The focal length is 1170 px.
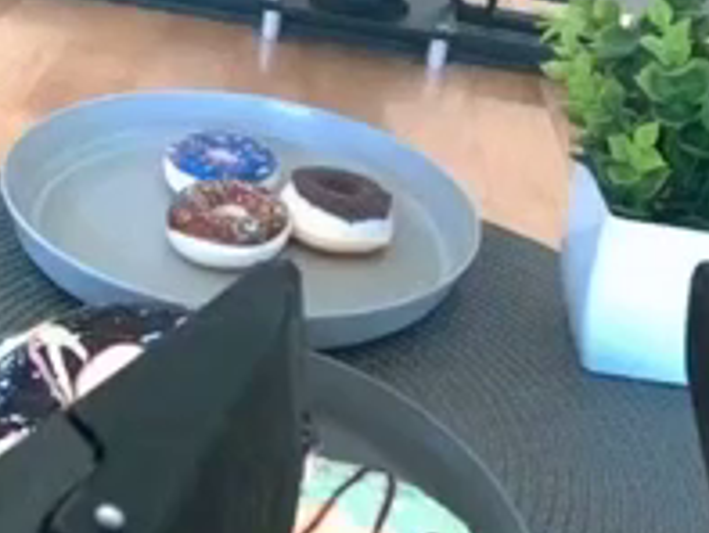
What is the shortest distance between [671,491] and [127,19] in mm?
466

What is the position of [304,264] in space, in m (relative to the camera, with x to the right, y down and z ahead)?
(-0.020, -0.002, 0.469)

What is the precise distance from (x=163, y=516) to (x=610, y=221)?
350 millimetres

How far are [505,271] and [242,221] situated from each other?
11.7cm

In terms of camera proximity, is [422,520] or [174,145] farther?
[174,145]

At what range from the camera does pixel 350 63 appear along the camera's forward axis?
71.5 cm

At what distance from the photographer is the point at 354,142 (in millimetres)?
547

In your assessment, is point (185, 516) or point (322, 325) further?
point (322, 325)

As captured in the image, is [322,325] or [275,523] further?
[322,325]

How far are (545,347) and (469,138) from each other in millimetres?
209

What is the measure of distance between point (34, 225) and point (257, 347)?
15.03 inches

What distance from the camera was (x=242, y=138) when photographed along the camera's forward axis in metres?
0.512

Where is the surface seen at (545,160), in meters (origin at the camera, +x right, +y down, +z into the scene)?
(0.103, -0.058, 0.626)

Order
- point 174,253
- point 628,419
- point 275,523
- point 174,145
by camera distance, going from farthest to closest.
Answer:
point 174,145 → point 174,253 → point 628,419 → point 275,523

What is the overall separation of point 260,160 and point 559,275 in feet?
0.451

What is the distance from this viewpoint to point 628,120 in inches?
15.36

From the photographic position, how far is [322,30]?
74.0 centimetres

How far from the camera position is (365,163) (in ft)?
1.784

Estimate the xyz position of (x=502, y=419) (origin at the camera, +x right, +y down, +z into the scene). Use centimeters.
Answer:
(5.0, 5.1, 40.4)

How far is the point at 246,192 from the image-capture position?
18.46 inches

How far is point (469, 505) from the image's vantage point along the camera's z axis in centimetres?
33.9

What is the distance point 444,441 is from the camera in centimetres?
35.6

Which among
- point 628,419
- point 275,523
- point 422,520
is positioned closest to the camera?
point 275,523
